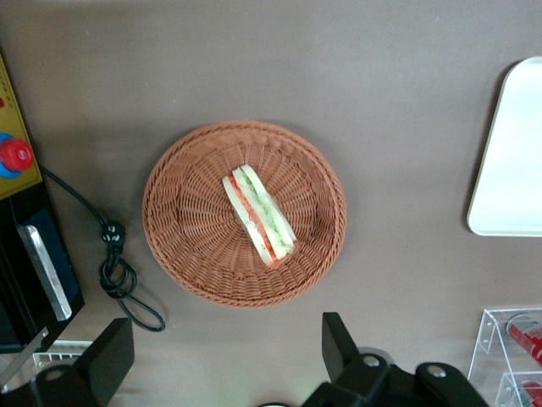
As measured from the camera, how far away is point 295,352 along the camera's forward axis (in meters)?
0.634

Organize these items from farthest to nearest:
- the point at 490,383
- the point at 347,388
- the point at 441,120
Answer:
the point at 490,383 → the point at 441,120 → the point at 347,388

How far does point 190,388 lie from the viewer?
668 millimetres

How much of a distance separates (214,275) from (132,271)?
0.471ft

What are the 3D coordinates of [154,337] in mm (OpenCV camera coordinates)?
(-225, 246, 619)

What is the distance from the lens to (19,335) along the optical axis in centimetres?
44.0

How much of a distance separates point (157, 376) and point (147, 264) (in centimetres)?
26.1

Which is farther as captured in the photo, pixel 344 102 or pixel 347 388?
pixel 344 102

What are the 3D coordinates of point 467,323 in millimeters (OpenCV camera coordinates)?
(364, 216, 611)

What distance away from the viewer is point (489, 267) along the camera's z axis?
0.568 m

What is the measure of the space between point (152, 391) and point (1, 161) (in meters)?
0.516

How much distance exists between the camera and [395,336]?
62.1 centimetres

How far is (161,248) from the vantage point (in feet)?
1.609

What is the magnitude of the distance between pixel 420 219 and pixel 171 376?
0.562 m

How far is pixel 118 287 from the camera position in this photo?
0.553 m

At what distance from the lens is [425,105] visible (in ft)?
1.539

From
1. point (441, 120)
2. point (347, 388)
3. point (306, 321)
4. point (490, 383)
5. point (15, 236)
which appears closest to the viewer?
point (347, 388)

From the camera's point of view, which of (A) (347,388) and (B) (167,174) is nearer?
(A) (347,388)

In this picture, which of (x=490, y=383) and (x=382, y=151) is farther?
(x=490, y=383)

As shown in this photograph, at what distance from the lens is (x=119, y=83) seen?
0.455m

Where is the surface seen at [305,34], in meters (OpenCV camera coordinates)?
(0.043, -0.230, 0.435)

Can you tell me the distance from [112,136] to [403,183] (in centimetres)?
44.6

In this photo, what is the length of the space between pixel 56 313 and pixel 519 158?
28.45 inches
